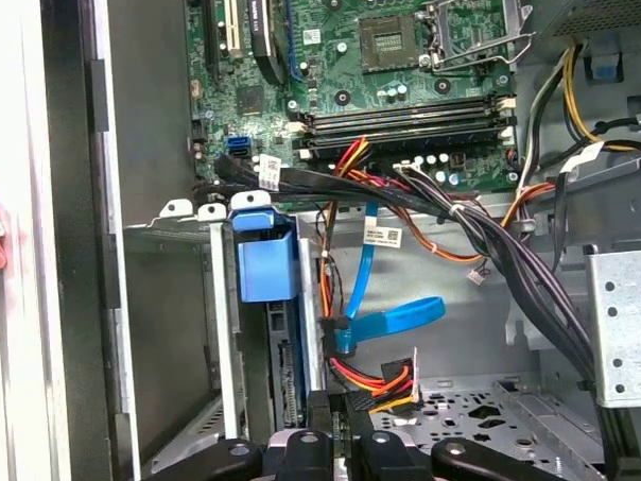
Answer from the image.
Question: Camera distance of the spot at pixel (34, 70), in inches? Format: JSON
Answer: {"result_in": 14.5}

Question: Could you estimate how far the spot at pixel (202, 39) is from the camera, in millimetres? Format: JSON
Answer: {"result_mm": 334}

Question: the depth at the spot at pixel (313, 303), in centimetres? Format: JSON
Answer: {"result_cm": 19.2}

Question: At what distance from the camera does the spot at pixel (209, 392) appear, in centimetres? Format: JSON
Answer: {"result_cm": 31.8}

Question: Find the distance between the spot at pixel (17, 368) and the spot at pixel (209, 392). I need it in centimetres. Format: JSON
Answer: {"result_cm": 18.6}

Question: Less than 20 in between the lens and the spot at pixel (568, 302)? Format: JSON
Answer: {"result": true}

